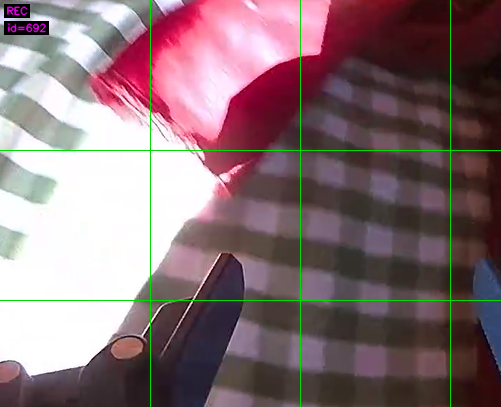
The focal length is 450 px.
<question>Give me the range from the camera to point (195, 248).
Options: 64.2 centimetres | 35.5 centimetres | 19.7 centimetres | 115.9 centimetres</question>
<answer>19.7 centimetres</answer>
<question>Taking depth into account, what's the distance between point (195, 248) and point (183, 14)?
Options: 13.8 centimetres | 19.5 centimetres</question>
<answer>13.8 centimetres</answer>
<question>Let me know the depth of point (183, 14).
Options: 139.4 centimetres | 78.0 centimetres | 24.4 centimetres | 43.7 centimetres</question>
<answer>24.4 centimetres</answer>
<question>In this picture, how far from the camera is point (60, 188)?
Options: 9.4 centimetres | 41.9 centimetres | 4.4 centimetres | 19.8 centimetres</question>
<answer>19.8 centimetres</answer>
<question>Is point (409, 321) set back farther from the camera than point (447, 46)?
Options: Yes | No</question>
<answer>No</answer>
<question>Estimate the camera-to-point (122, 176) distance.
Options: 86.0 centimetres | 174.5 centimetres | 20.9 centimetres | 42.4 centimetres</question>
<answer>20.9 centimetres</answer>
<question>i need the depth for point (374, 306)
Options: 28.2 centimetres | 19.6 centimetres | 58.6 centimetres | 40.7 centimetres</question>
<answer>19.6 centimetres</answer>
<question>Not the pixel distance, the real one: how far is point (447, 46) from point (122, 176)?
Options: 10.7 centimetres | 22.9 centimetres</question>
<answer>22.9 centimetres</answer>
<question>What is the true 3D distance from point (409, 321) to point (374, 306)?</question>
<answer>1.8 centimetres</answer>
